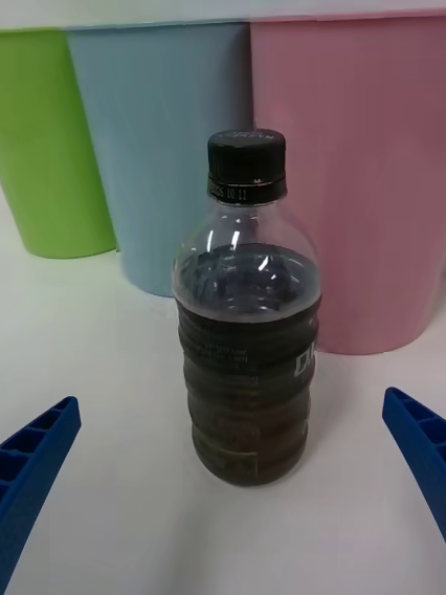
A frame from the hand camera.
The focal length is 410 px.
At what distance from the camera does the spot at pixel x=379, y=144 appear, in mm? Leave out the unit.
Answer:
225
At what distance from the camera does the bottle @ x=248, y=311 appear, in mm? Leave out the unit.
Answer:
163
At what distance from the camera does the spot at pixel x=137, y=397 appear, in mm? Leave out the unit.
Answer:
292
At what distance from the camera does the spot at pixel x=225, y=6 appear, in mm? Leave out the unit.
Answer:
374
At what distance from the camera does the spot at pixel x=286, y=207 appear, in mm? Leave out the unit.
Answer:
275
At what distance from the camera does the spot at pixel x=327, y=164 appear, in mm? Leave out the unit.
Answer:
241
